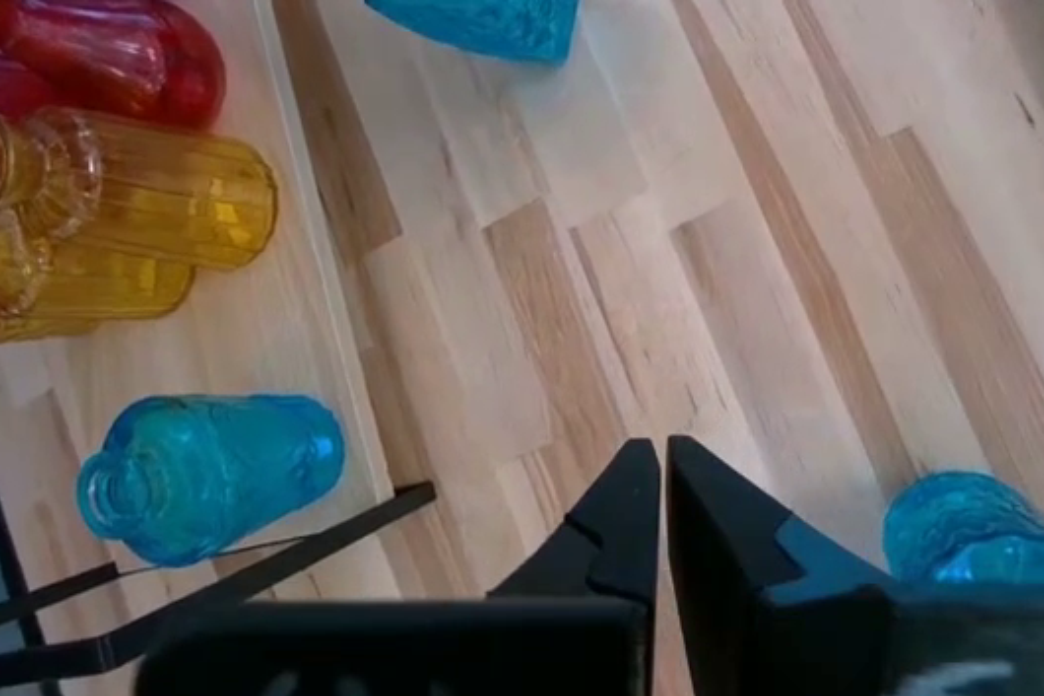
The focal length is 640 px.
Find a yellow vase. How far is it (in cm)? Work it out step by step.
Location: (115, 184)
Edge pixels: (102, 247), (124, 118)
Size in the image = √((124 - 102)² + (247 - 118)²) = 131 px
True size ≈ 5.4 cm
Depth = focal length · true size / size in the image = 640 · 5.4 / 131 = 26.4 cm
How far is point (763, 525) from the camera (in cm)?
7.2
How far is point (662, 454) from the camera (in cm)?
29.2
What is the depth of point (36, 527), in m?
0.469
